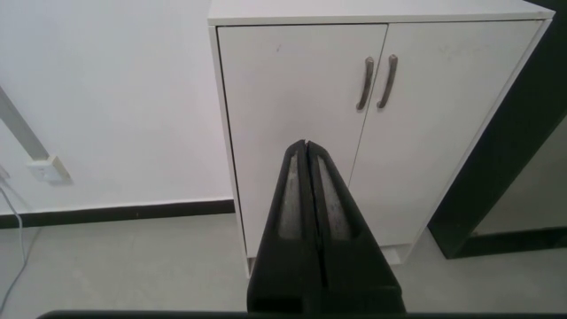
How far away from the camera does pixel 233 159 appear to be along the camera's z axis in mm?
601

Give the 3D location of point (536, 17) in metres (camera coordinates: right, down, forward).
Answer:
(0.430, -0.245, 0.481)

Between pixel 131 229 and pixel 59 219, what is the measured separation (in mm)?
278

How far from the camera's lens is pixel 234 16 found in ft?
1.392

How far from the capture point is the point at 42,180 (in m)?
0.966

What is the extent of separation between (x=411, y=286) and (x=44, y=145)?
132.6 centimetres

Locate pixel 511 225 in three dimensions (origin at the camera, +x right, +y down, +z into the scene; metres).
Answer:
(0.822, 0.225, 1.016)

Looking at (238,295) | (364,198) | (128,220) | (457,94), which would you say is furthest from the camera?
(128,220)

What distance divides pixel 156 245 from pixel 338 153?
0.833m

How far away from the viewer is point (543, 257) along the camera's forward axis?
44.34 inches

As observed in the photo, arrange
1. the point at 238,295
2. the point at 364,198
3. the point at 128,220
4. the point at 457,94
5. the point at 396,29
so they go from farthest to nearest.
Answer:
the point at 128,220 > the point at 238,295 > the point at 364,198 > the point at 457,94 > the point at 396,29

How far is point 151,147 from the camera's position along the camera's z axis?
3.127 ft

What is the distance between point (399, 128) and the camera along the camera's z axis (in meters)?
0.614

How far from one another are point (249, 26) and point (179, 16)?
36.8 centimetres

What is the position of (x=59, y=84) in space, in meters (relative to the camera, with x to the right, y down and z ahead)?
(-0.608, -0.214, 0.783)

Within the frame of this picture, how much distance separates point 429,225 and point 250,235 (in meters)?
0.772

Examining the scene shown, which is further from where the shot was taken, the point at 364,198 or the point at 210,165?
the point at 210,165

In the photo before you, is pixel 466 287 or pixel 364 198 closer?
pixel 364 198

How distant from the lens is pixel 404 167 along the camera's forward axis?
0.701m

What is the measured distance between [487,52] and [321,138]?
0.340m

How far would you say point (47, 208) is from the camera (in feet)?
3.576

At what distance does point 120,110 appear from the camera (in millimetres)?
852

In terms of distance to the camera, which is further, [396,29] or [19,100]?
[19,100]
